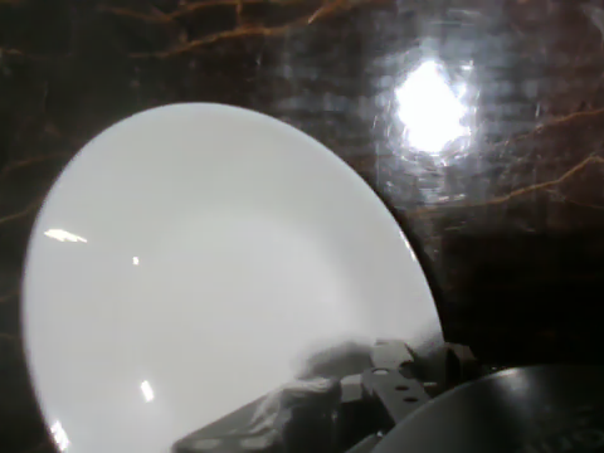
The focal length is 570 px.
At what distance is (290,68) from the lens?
0.259 metres

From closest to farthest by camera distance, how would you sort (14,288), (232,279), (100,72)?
(232,279) → (100,72) → (14,288)

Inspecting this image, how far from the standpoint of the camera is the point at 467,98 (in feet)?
0.793

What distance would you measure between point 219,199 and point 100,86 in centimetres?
11.0

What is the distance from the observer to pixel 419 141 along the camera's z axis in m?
0.248

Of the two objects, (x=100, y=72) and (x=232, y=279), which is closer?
(x=232, y=279)

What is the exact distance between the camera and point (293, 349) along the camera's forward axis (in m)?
0.219

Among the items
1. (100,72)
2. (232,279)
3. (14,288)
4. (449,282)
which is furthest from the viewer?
(14,288)

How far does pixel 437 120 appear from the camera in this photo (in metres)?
0.246

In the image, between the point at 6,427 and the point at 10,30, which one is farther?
the point at 6,427

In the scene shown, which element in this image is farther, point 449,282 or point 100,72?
point 100,72

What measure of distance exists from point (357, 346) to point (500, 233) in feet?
0.280

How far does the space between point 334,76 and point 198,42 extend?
6.7 cm

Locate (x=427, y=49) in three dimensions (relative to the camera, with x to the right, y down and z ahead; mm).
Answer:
(54, -76, 244)

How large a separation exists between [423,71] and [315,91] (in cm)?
4.8

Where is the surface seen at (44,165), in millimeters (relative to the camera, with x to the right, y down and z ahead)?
(-130, -31, 294)

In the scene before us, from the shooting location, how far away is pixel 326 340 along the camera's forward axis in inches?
8.41

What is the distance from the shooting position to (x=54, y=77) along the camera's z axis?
28.8 centimetres

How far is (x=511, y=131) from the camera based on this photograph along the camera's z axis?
239 millimetres

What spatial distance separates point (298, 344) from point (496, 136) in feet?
0.395

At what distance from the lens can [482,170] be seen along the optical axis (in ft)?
0.797

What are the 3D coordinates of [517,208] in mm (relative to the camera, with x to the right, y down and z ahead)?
(92, -8, 241)

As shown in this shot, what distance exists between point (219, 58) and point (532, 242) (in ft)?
0.534
